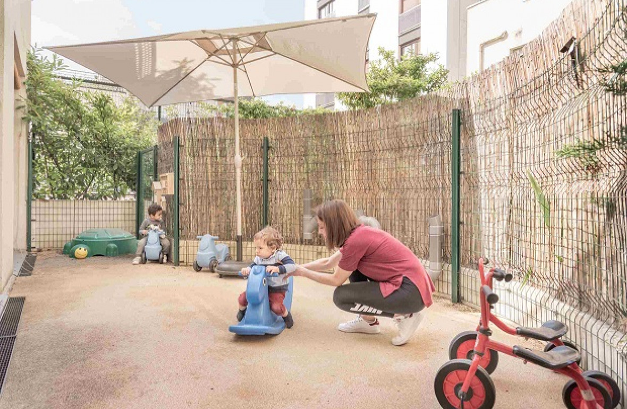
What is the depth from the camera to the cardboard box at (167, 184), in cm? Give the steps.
Edge pixels: (166, 172), (166, 194)
Real span across the line of sight ≈ 35.4 cm
Apparent span = 194 − 172 = 22 px
Focal length ≈ 440 px
Depth = focal length × real span ÷ apparent span = 440 × 35.4 ÷ 22 = 708.0 cm
